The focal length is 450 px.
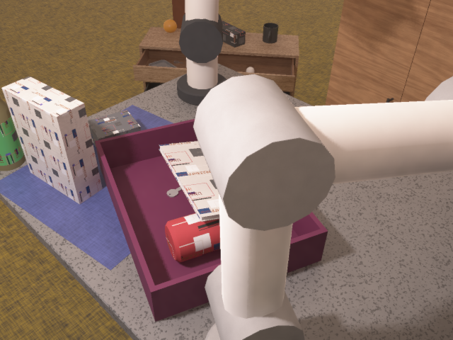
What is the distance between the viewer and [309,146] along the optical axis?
338 mm

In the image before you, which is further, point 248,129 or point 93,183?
point 93,183

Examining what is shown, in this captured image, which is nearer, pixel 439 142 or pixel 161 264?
pixel 439 142

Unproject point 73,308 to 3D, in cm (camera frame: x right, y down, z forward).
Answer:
(-56.7, 51.2, 165.0)

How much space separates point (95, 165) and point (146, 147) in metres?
0.134

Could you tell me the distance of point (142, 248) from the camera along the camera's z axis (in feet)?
2.593

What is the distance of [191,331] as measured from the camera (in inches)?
26.44

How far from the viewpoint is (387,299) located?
72.1 cm

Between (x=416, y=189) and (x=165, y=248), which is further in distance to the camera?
(x=416, y=189)

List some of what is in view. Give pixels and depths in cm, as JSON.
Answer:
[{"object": "box", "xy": [54, 137], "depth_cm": 79.4}]

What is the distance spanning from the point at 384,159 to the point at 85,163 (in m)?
0.606

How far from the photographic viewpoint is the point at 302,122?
1.178 ft

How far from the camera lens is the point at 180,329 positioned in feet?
2.211

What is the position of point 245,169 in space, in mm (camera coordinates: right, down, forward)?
(14, 0, 335)

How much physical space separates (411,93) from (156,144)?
3.275 feet

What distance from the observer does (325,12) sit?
407.3cm

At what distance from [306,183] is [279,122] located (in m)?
0.055

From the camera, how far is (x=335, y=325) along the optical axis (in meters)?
0.683
